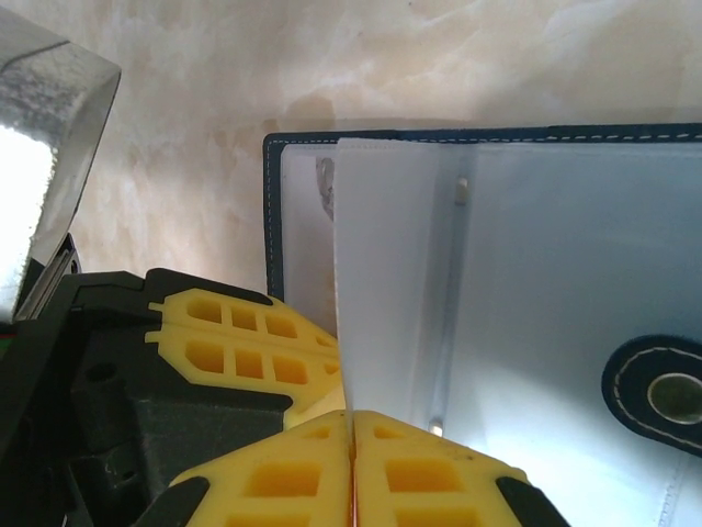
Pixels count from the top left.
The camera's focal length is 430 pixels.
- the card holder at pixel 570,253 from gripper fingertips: 66 mm.
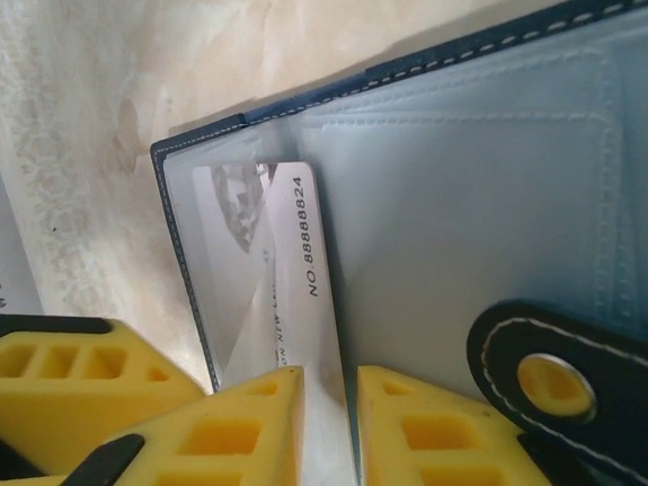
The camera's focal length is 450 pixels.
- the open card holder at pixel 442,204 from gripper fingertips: 46 mm.
